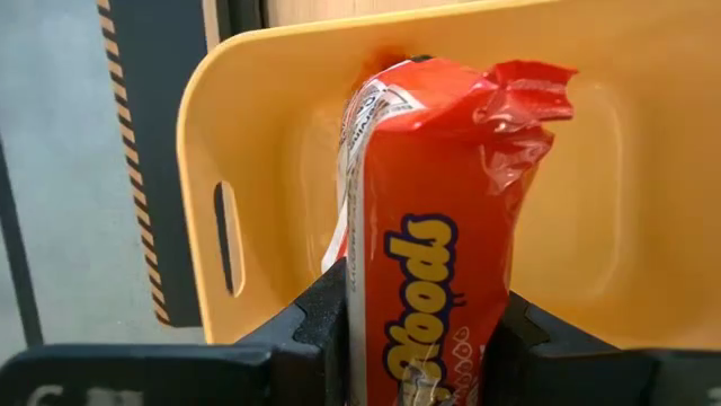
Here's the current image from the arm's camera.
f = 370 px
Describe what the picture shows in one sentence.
A black gripper holds a shiny red packet with yellow lettering above a yellow-orange plastic bin.

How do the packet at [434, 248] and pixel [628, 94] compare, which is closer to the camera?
the packet at [434, 248]

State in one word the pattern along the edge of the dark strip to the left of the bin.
Striped

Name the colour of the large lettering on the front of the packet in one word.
Yellow

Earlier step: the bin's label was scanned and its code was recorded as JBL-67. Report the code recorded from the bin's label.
JBL-67

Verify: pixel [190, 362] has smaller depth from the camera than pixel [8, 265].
yes

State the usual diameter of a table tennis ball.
About 40 mm

